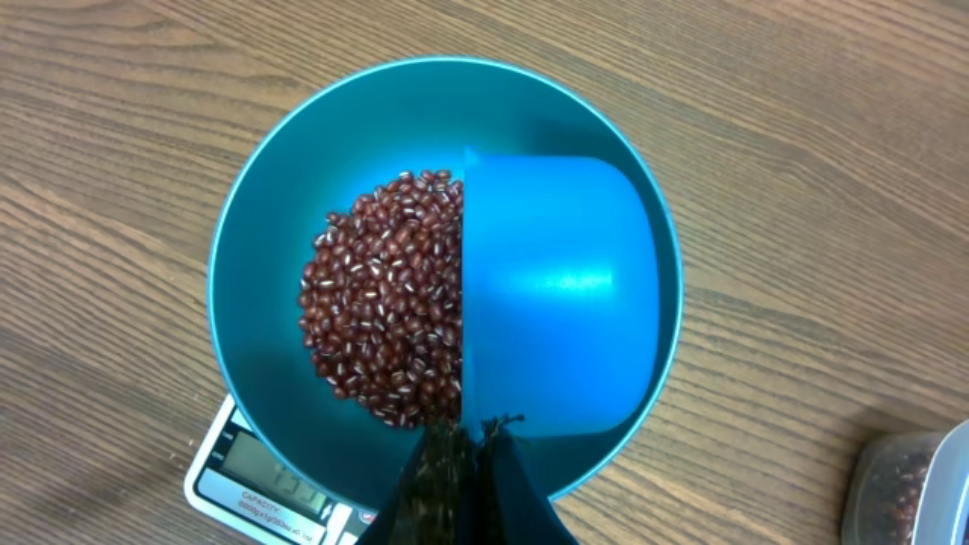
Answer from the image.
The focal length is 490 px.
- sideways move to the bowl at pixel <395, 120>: left 0.037 meters
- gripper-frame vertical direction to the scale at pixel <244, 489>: down
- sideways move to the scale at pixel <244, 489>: left 0.114 meters
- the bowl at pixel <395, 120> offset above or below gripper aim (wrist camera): up 0.042 meters
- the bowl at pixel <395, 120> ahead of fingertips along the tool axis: 0.147 meters
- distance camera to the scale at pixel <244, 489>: 0.234 meters
